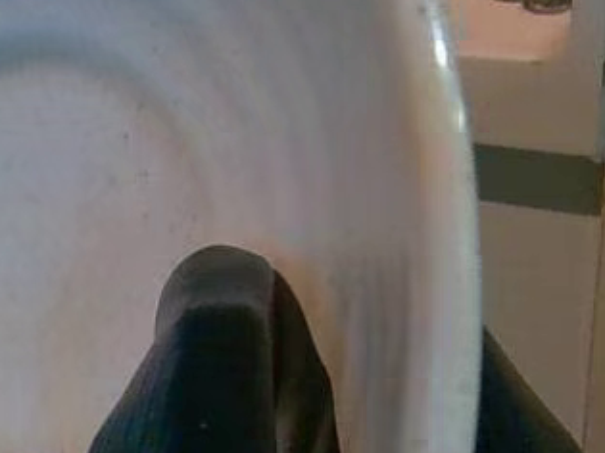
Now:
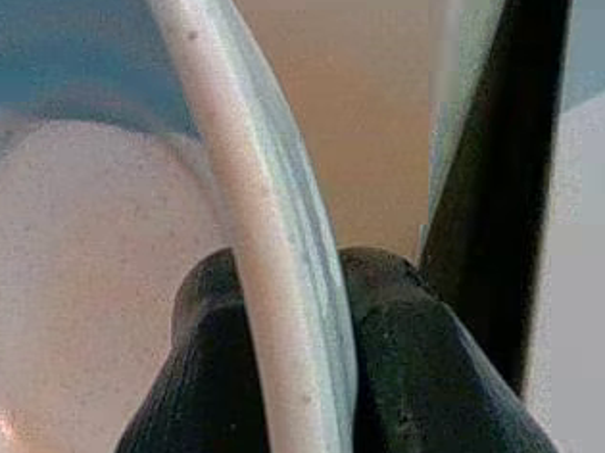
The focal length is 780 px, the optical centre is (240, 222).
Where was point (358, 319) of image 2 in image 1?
on the gripper
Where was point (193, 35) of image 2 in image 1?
moved
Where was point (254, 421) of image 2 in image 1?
on the gripper
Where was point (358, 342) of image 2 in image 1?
on the gripper
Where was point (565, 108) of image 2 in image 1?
out of view
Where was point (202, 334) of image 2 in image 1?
on the gripper
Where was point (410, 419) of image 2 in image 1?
on the gripper
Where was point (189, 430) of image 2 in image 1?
on the gripper
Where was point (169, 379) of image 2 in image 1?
on the gripper
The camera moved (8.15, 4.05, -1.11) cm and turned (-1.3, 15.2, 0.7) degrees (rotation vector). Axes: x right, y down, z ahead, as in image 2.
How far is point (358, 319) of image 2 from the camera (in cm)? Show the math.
Same point in image 1: it moves with the camera, so can't triangulate
Depth by eye ≈ 7.3 cm
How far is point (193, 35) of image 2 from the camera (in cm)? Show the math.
Same point in image 1: it moved, so can't triangulate
Depth by eye ≈ 5.5 cm
